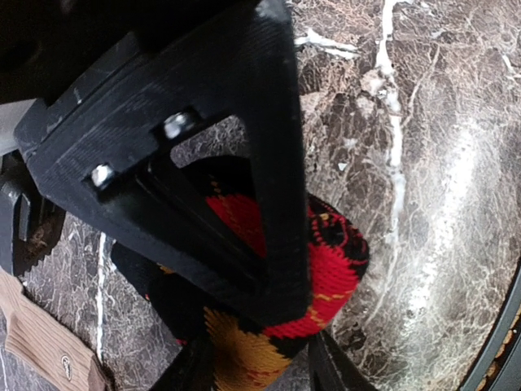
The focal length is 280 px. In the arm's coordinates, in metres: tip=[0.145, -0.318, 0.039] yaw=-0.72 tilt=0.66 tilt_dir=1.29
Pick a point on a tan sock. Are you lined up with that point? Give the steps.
Tan sock: pixel (38, 340)
Where the gripper would land if lowered vertically: (260, 344)
Offset right in the image ≈ -0.229 m
Offset up in the image ≈ -0.059 m
Image right, in the arm's axes = (cos(yaw), sin(yaw)) = (cos(-0.72), sin(-0.72)) = (0.752, -0.659)
Image up, in the arm's axes = (-sin(yaw), cos(yaw)) = (0.659, 0.752)
Move = offset right × image right + offset up × image up = -0.229 × (0.752, -0.659) + (-0.059) × (0.659, 0.752) = (-0.211, 0.107) m
Goal = tip + move = (0.145, -0.318) + (-0.211, 0.107) = (-0.066, -0.211) m
Distance to move = √((-0.211)² + 0.107²) = 0.237 m
Lined up (within 0.02 m)? 0.237 ≥ 0.02, so no
